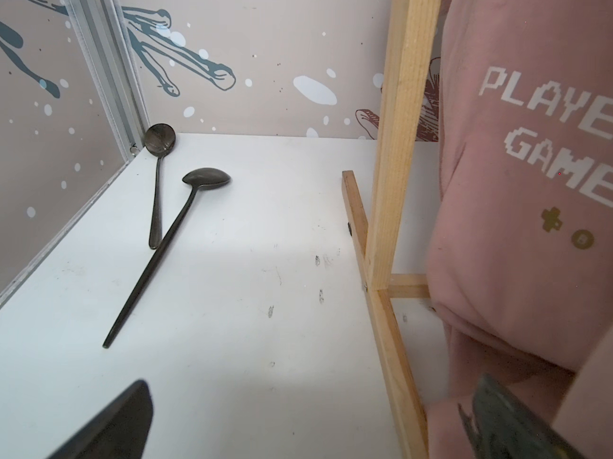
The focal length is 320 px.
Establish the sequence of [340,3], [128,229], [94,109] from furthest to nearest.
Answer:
[94,109] > [340,3] > [128,229]

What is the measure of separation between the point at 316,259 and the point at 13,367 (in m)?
0.22

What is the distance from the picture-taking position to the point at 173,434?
18.5 centimetres

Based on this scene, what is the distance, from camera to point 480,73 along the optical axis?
16.1cm

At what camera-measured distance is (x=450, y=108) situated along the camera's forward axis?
184mm

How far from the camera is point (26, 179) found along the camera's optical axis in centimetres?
32.7

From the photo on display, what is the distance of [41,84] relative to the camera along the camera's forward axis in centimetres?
33.6

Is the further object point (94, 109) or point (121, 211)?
point (94, 109)

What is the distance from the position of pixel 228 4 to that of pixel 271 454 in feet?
1.45

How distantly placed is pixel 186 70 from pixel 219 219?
24.9 centimetres

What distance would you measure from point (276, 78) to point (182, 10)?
0.14m

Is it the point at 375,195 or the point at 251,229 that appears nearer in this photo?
the point at 375,195

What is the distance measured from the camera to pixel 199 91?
1.491 feet

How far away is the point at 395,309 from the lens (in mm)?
243

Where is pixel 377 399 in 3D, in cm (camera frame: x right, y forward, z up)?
(4.3, 19.8, -9.5)

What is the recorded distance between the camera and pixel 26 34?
0.32 metres

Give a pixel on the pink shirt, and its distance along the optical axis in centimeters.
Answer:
(545, 180), 14.1 centimeters

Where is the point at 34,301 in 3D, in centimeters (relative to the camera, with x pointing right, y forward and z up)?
(-20.7, 24.7, -5.1)
